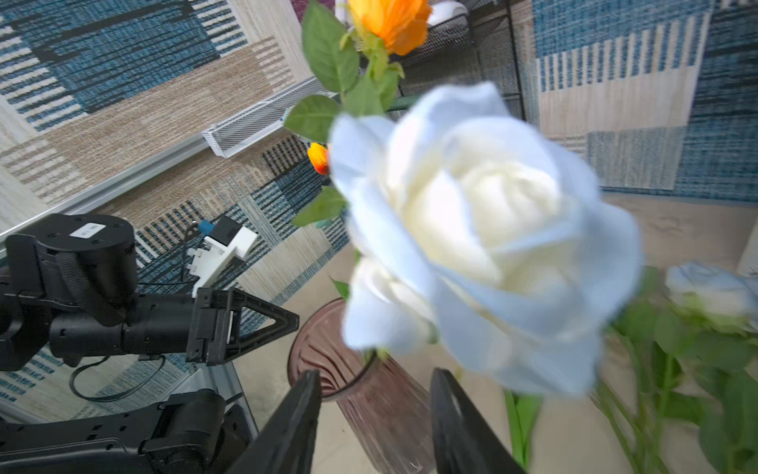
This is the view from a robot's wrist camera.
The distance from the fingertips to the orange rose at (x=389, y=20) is 21.9 centimeters.
